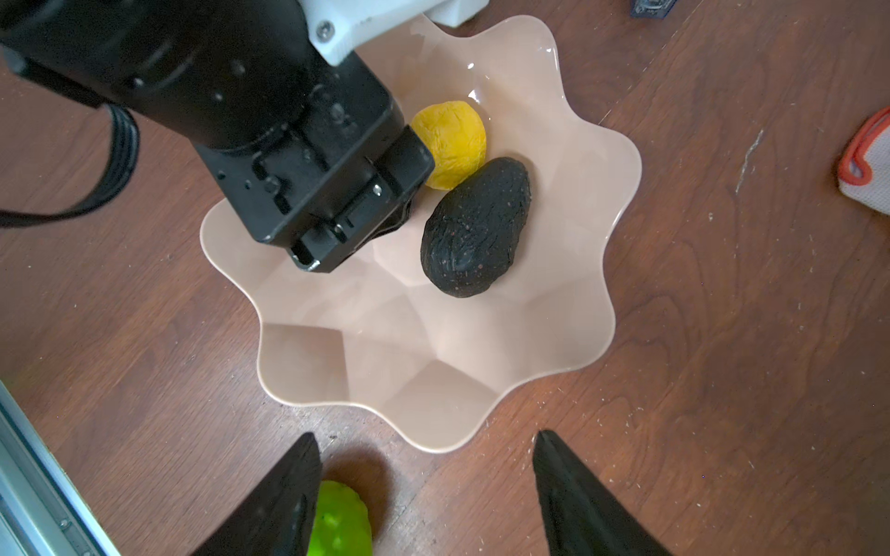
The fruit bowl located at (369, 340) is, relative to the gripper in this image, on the left.
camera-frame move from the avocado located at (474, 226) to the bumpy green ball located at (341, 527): 3 inches to the left, 6 inches down and 0 inches forward
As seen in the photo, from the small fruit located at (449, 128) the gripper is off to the left.
